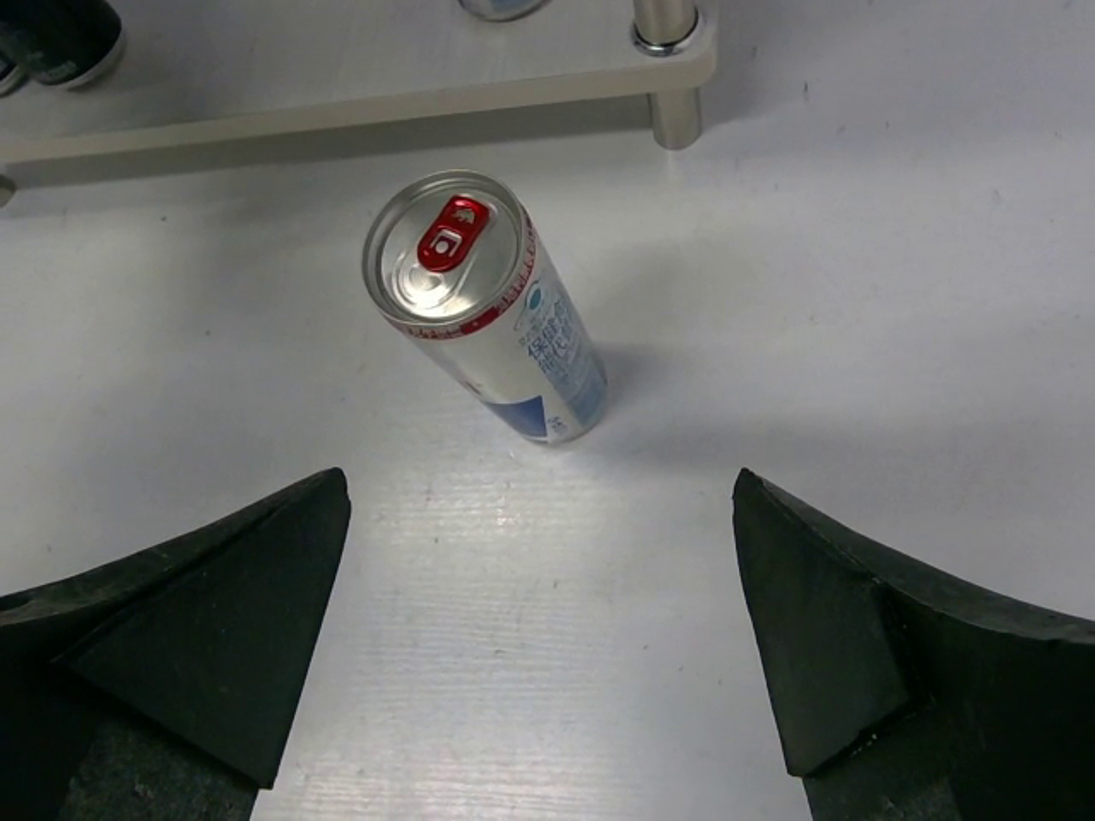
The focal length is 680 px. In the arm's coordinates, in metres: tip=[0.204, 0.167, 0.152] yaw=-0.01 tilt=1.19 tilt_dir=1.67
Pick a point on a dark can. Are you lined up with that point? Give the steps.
Dark can: pixel (65, 43)
Spot straight below the gripper: (642, 550)
Gap right in the picture ≈ -0.267 m
Gap up in the picture ≈ 0.246 m
Picture right, in the arm's axes = (cos(yaw), sin(yaw)) = (cos(-0.01), sin(-0.01)) = (1.000, -0.010)
Picture up, in the arm's axes = (-sin(yaw), cos(yaw)) = (0.010, 1.000)
Move = gap right × picture right + gap up × picture up = -0.267 × (1.000, -0.010) + 0.246 × (0.010, 1.000) = (-0.265, 0.249) m
New position = tip + move = (0.204, 0.167) + (-0.265, 0.249) = (-0.061, 0.416) m
Distance to move = √((-0.265)² + 0.249²) = 0.364 m
Lined up (within 0.02 m)? 0.364 ≥ 0.02, so no
